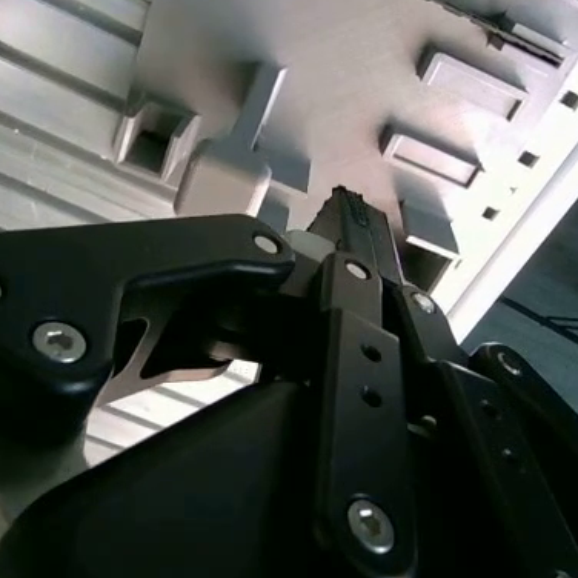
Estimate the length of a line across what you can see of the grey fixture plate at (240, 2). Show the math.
Actual size ≈ 23.1 cm
Opposite edges: (137, 72), (568, 72)
Apparent size = 568 − 137 = 431 px
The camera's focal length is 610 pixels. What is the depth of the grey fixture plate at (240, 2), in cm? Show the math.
Distance from the camera = focal length × actual size ÷ apparent size = 610 × 23.1 ÷ 431 = 32.7 cm
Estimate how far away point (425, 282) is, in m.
0.36
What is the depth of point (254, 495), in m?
0.07
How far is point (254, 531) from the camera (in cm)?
6.7
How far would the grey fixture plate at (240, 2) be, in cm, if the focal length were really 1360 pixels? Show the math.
Distance from the camera = focal length × actual size ÷ apparent size = 1360 × 23.1 ÷ 431 = 72.9 cm
